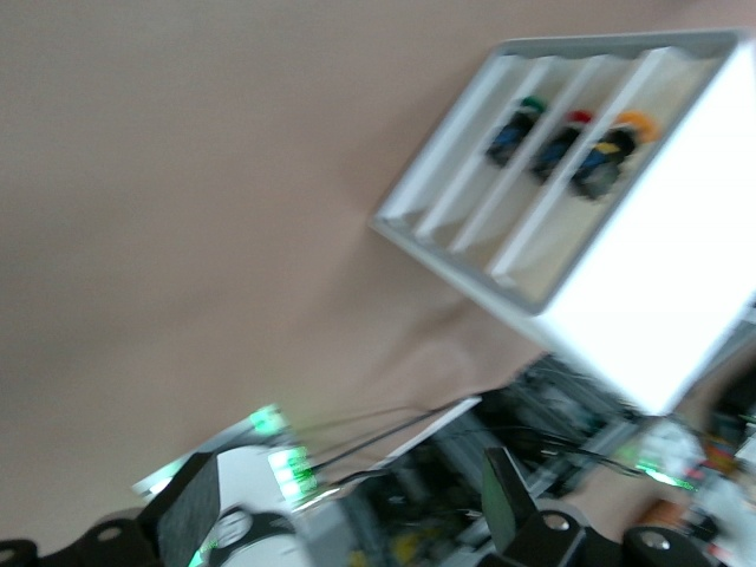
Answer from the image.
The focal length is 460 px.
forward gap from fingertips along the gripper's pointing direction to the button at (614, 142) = 26 centimetres
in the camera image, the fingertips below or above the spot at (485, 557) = above
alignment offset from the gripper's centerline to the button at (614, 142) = right 22 centimetres, up 17 centimetres
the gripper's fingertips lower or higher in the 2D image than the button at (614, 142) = lower
